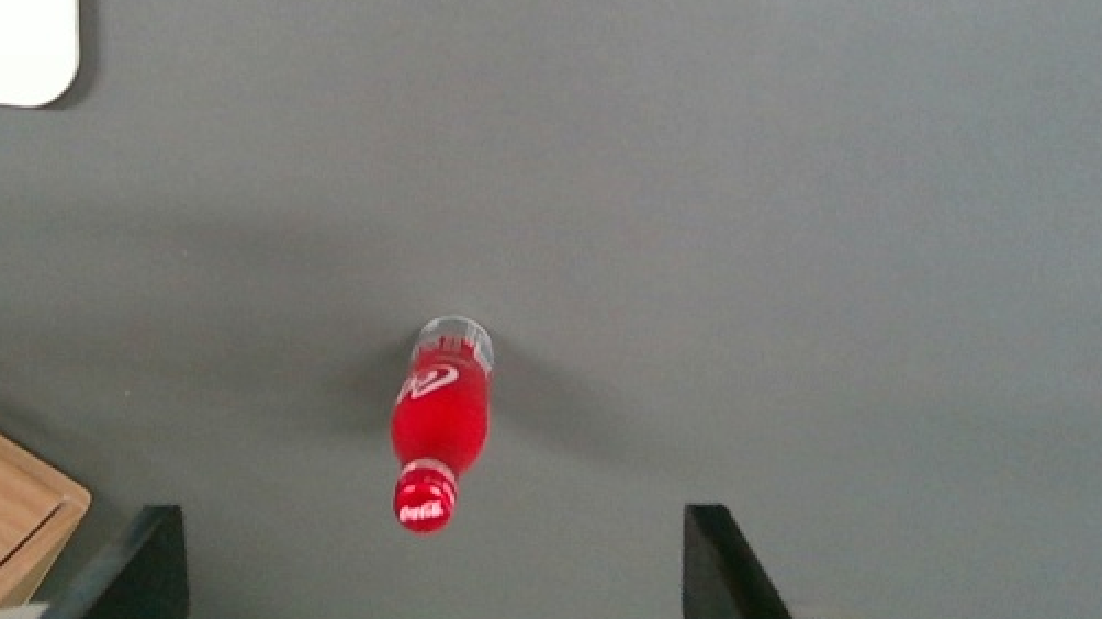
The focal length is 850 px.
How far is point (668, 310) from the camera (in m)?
0.550
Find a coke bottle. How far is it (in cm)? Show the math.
Pixel: (440, 407)
Endpoints: (393, 413), (487, 436)
Apparent size = sqrt((487 - 393)^2 + (436 - 413)^2) = 97 px
True size ≈ 5.1 cm
Depth = focal length * true size / apparent size = 850 * 5.1 / 97 = 44.7 cm
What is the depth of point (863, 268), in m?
0.538
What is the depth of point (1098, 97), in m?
0.506
